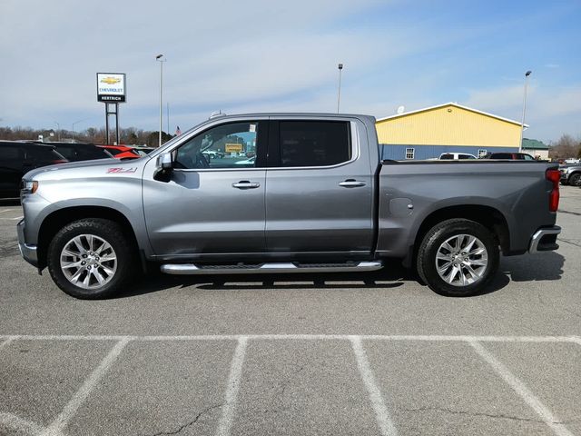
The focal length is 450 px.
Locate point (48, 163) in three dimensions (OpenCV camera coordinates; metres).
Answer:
(-6.85, -1.56, 12.78)

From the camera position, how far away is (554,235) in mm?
4938

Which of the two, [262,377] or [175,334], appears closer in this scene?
[262,377]

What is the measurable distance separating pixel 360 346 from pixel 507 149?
172ft

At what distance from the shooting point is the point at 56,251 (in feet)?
15.5

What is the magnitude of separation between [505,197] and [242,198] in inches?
110

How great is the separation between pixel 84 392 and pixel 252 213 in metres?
2.32

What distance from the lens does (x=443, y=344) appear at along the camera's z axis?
376cm

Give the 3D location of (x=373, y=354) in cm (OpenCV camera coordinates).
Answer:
(66, 108, 357)

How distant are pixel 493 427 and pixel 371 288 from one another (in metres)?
2.62

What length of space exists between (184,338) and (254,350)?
66cm

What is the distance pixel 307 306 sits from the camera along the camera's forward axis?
4.62m

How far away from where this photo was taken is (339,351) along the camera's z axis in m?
3.62

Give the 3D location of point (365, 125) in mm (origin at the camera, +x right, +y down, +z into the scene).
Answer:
(826, -1016, 4977)

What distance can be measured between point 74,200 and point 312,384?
311 cm

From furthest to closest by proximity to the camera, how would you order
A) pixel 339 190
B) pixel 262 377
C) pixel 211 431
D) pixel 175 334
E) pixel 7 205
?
1. pixel 7 205
2. pixel 339 190
3. pixel 175 334
4. pixel 262 377
5. pixel 211 431

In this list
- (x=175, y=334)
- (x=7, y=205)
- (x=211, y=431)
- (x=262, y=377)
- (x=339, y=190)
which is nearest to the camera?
(x=211, y=431)

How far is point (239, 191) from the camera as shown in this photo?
468cm

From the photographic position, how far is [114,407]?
2.84 metres

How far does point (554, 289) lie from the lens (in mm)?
5324

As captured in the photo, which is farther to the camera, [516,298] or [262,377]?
[516,298]

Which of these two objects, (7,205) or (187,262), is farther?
(7,205)

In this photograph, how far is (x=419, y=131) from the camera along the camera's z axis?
5000 cm
